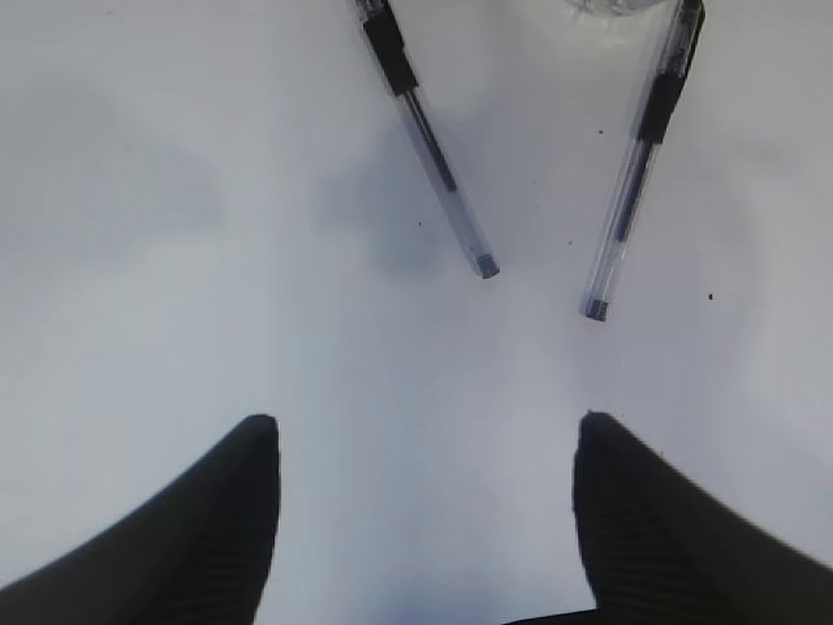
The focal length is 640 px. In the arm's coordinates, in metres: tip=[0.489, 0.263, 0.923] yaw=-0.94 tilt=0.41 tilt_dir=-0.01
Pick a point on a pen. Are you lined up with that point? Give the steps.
Pen: at (683, 26)
Spot straight below the gripper: (334, 352)
Offset right in the image ≈ 0.154 m
Offset up in the image ≈ 0.144 m
Image right, in the arm's axes = (cos(yaw), sin(yaw)) = (cos(-0.94), sin(-0.94)) = (0.590, -0.808)
Image up, in the arm's axes = (-sin(yaw), cos(yaw)) = (0.808, 0.590)
Move = offset right × image right + offset up × image up = 0.154 × (0.590, -0.808) + 0.144 × (0.808, 0.590) = (0.207, -0.039) m
Goal = tip + move = (0.489, 0.263) + (0.207, -0.039) = (0.696, 0.224) m
Length of the move = √(0.207² + (-0.039)²) = 0.211 m
Lined up (within 0.02 m)? 0.211 ≥ 0.02, so no
